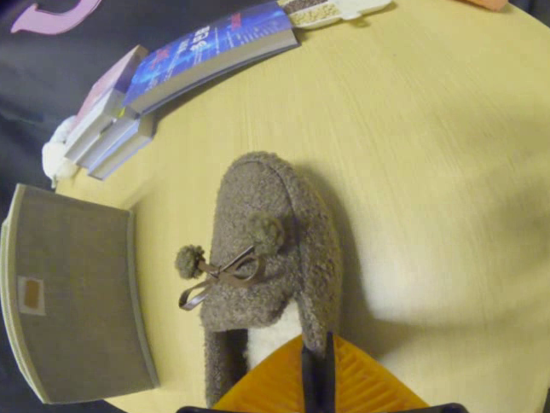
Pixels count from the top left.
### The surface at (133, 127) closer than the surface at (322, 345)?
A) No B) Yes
A

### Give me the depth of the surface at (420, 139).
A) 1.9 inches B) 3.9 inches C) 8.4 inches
C

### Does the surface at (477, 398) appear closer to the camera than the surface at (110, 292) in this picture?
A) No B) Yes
B

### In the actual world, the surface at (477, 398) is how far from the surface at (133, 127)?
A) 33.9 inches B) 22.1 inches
B

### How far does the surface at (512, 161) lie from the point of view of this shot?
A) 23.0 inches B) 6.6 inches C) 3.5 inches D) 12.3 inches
B

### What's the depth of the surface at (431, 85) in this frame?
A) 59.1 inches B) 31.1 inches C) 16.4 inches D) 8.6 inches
D

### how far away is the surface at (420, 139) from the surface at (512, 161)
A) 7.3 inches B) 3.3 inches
B

